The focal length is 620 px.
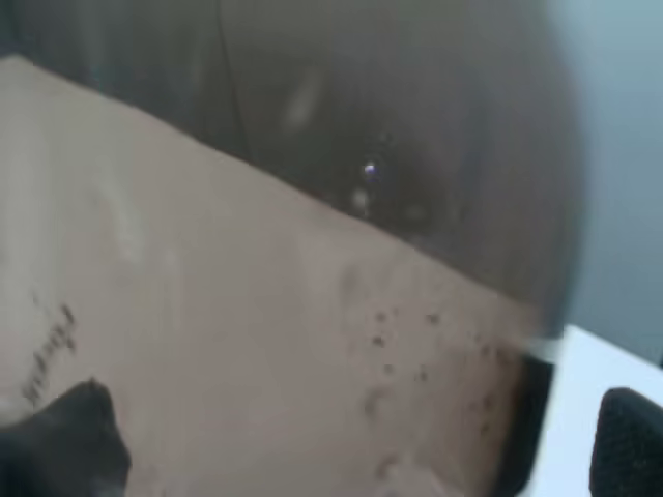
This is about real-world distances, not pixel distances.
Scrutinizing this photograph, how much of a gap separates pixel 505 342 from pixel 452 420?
0.047m

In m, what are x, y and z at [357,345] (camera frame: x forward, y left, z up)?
(0.269, -0.012, -0.040)

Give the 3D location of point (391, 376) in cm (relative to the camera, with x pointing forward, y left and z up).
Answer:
(25.5, -2.5, -5.0)

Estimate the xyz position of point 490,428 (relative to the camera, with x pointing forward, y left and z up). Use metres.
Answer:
(0.232, -0.060, -0.065)

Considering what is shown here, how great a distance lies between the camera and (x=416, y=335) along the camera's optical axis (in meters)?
0.270

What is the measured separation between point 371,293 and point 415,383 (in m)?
0.056

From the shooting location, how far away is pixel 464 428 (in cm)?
23.3

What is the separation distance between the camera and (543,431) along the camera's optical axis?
0.228 meters

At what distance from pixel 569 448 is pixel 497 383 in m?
0.036

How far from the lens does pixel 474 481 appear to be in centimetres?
21.6

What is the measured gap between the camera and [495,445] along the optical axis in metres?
0.226

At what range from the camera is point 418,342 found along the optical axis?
267 millimetres

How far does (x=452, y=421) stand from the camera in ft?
0.773

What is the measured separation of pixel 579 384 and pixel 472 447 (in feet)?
0.166

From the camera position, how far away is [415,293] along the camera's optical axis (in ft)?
0.953

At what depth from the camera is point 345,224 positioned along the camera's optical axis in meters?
0.336

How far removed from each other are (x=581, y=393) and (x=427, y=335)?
64 mm
